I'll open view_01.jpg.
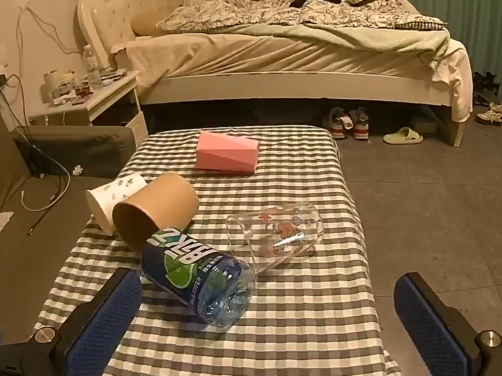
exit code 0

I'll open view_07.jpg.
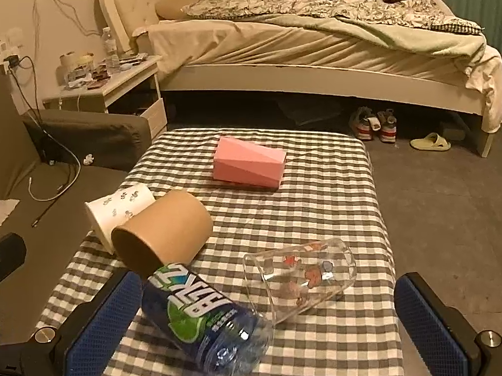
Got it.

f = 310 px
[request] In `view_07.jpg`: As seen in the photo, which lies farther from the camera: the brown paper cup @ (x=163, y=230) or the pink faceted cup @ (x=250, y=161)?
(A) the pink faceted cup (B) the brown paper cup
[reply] A
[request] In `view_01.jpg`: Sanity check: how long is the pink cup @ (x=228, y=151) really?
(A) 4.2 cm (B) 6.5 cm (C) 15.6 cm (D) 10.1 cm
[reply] D
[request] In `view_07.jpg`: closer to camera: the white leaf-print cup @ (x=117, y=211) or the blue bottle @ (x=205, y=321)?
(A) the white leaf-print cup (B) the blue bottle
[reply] B
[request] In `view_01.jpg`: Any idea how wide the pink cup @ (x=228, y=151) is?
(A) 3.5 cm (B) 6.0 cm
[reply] B
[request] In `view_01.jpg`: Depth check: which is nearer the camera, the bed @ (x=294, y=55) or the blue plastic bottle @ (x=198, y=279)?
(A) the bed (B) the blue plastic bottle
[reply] B
